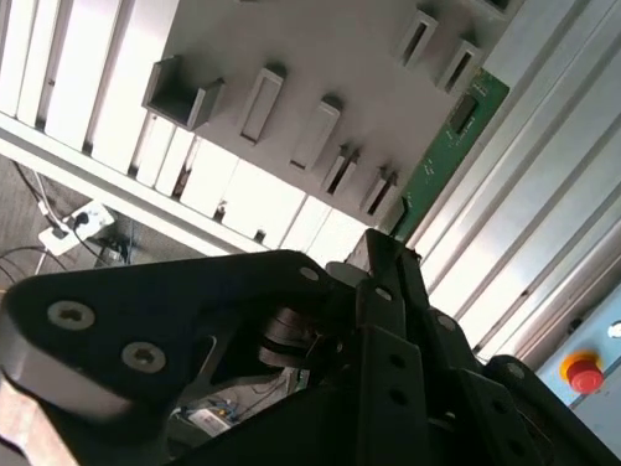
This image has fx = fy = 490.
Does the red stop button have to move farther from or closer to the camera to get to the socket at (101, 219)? Farther.
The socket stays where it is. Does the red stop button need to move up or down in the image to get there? Up.
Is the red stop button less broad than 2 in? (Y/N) Y.
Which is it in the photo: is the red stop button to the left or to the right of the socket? Right.
